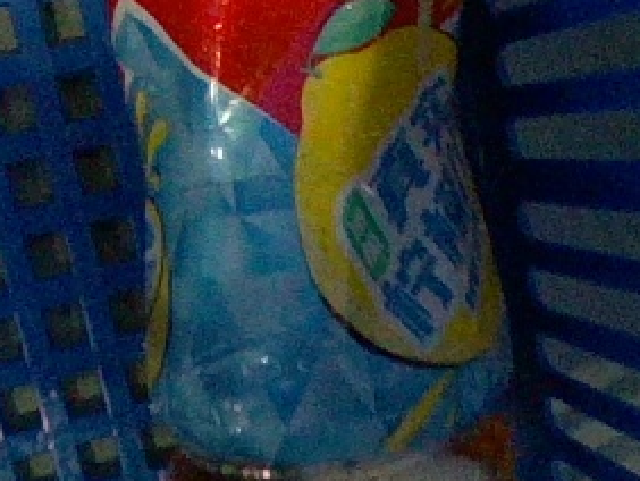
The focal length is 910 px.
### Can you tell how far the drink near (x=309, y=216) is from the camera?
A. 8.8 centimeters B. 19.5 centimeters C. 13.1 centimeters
C

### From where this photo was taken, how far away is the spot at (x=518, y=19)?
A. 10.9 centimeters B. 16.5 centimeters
B

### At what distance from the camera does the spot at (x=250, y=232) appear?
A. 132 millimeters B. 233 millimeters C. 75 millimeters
A

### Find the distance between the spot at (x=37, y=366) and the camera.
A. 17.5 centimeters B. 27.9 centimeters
A

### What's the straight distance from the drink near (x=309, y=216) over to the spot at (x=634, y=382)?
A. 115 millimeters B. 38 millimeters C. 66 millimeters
C

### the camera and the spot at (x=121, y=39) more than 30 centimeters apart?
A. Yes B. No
B

